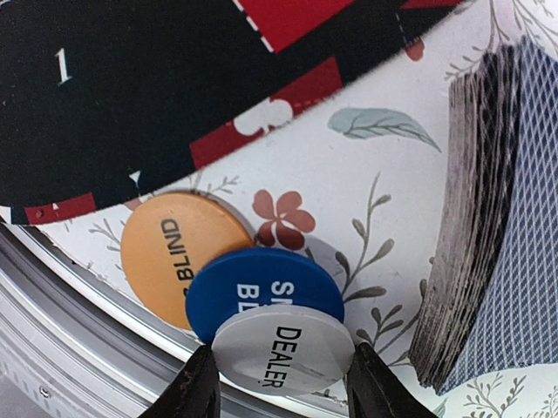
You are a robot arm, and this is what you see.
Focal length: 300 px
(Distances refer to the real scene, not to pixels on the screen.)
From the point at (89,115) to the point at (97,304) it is 0.09 m.
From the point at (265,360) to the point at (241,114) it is 0.08 m.
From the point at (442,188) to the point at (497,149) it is 0.03 m.
